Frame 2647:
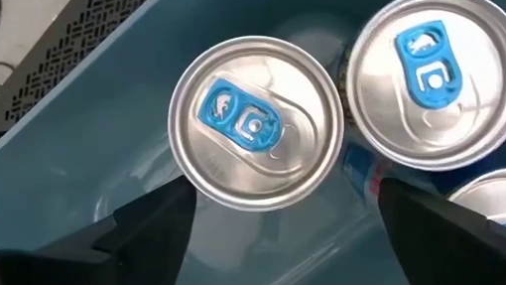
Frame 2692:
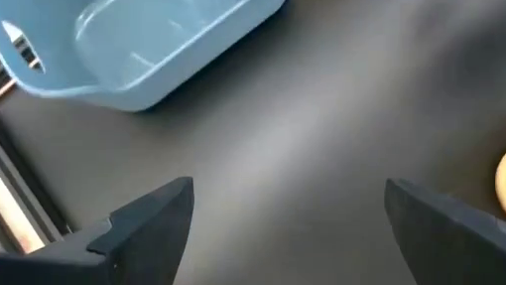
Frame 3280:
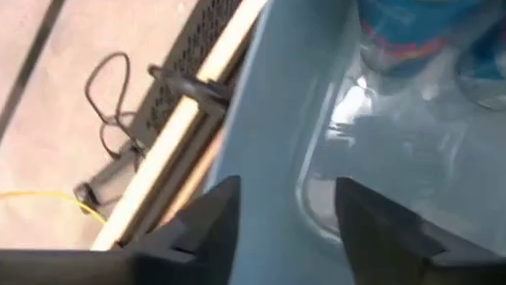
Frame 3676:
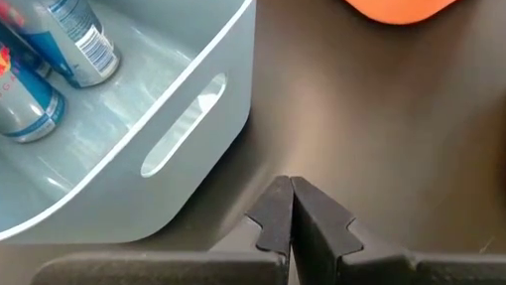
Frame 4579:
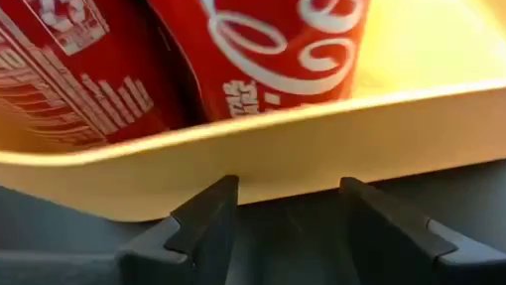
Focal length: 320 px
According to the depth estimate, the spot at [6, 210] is 16.7 centimeters from the camera.
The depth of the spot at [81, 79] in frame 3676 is 27.3 centimeters.
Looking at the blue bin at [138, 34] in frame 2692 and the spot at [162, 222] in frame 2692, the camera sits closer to the spot at [162, 222] in frame 2692.
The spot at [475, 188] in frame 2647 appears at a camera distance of 9.7 centimeters.
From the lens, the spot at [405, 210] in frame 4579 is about 7.8 centimeters away.
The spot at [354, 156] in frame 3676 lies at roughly 23.5 centimeters from the camera.
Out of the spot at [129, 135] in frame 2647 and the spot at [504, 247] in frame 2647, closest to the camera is the spot at [504, 247] in frame 2647.
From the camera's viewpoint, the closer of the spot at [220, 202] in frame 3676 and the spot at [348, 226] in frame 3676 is the spot at [348, 226] in frame 3676.
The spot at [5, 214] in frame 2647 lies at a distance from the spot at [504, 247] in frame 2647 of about 19.0 centimeters.
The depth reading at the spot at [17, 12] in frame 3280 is 160.9 centimeters.
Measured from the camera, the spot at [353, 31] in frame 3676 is 28.5 centimeters away.
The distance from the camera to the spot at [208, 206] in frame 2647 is 24.1 centimeters.
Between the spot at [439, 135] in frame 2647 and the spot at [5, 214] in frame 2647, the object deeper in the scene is the spot at [5, 214] in frame 2647.
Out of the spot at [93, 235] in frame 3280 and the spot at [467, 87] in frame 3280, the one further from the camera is the spot at [93, 235] in frame 3280.
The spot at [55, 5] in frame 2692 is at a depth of 34.5 centimeters.
